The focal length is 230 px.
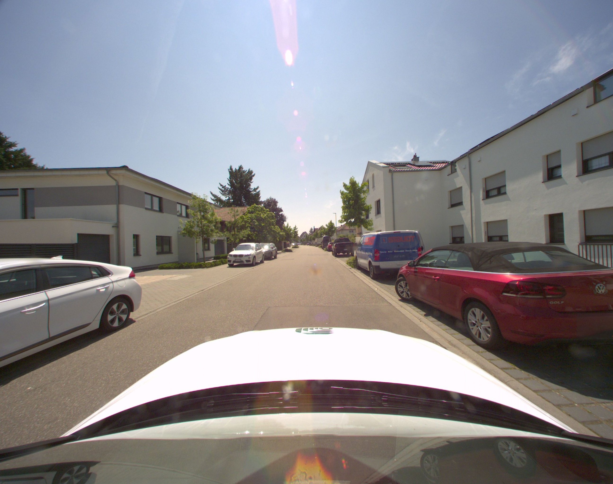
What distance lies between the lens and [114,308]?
14.4ft

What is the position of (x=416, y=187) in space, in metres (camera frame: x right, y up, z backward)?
(9.08, 4.46, -19.69)

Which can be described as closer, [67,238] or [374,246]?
[374,246]

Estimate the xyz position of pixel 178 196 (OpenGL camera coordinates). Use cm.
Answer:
(-1191, 397, -2072)

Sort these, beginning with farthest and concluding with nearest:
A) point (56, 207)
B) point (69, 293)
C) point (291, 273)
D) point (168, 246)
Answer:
point (168, 246), point (56, 207), point (291, 273), point (69, 293)

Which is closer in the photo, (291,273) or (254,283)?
(254,283)

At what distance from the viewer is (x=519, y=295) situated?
2774mm

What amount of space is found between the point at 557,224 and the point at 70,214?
27393 mm

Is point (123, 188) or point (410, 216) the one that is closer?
point (123, 188)

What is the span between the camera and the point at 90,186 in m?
14.5

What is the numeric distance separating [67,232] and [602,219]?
2430cm

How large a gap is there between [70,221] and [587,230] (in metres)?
24.1

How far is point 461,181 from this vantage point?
17.2 meters

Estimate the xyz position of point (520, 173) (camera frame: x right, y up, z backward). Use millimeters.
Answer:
(11354, 3601, -12441)

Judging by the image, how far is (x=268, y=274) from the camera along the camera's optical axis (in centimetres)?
1135

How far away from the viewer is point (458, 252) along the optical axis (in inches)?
154

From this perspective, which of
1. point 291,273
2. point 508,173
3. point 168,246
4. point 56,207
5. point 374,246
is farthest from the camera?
point 168,246

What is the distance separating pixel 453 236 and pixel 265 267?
15212 millimetres

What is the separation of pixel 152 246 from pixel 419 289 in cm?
1873

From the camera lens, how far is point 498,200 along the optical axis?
13883mm

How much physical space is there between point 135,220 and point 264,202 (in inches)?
1542

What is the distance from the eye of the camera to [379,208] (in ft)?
73.7

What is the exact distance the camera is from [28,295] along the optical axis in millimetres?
3117
